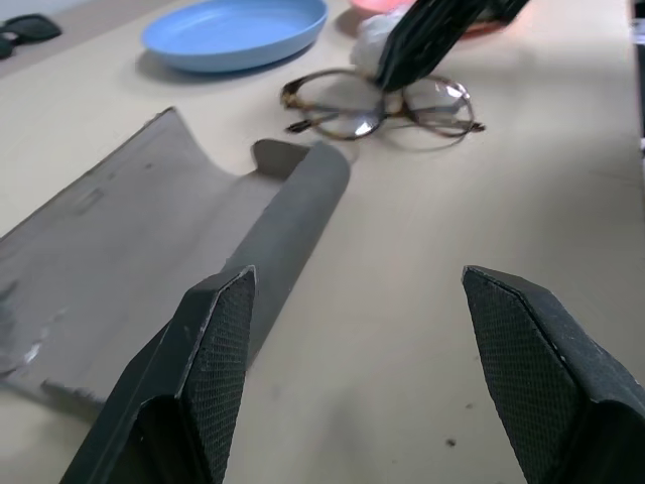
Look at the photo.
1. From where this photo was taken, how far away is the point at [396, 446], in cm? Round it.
12 cm
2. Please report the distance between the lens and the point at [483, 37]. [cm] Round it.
35 cm
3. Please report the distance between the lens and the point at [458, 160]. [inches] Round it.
9 in
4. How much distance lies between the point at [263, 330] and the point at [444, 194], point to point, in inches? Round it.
5 in
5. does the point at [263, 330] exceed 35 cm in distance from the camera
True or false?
false
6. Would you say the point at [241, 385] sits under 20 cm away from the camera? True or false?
true
